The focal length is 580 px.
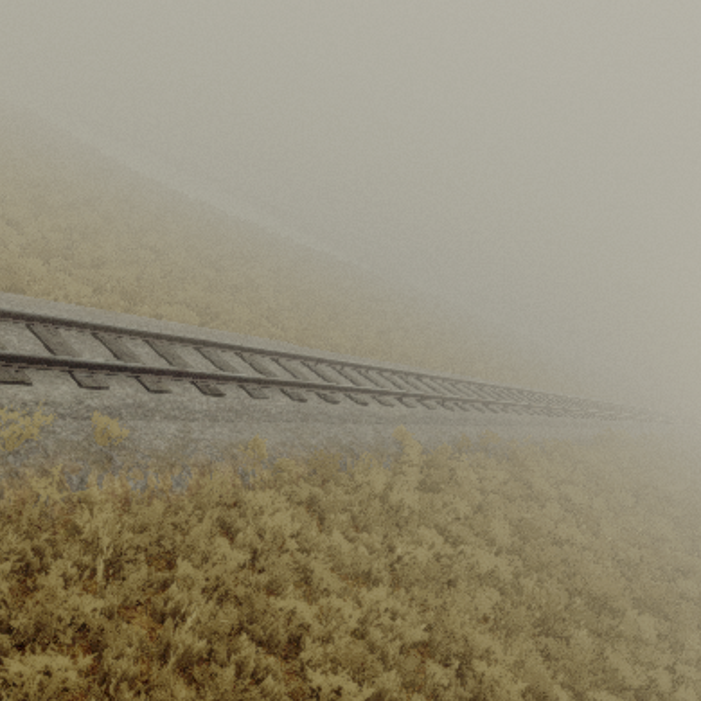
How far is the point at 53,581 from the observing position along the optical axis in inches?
179

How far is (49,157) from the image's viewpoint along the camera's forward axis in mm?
28867

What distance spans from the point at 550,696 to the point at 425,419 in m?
8.64

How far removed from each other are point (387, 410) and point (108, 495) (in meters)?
7.99

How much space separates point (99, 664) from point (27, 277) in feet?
30.8

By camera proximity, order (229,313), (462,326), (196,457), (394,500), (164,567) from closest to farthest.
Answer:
(164,567) < (196,457) < (394,500) < (229,313) < (462,326)

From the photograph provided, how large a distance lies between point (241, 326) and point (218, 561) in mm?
10342

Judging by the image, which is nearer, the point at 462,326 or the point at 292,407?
the point at 292,407

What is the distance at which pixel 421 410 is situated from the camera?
15070 millimetres

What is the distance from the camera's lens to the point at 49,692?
3995mm

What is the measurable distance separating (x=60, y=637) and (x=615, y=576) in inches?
411

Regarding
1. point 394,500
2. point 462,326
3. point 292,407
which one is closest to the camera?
point 394,500

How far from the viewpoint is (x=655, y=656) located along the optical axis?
862 cm

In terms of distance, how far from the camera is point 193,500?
7.05 m

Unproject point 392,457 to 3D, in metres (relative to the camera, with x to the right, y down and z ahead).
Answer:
(0.87, 2.25, 11.73)

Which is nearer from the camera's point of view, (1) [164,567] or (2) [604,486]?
(1) [164,567]

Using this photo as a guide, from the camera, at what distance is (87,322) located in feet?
31.9

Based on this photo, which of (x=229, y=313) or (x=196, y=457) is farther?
(x=229, y=313)

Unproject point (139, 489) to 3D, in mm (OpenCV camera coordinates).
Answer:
(-2653, 1767, 6989)

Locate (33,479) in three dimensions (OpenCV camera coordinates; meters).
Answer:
(-3.31, 1.36, 5.80)

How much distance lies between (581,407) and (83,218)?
24492mm

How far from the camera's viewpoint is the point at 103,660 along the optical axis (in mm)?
4523

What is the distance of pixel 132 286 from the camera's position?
46.3 ft
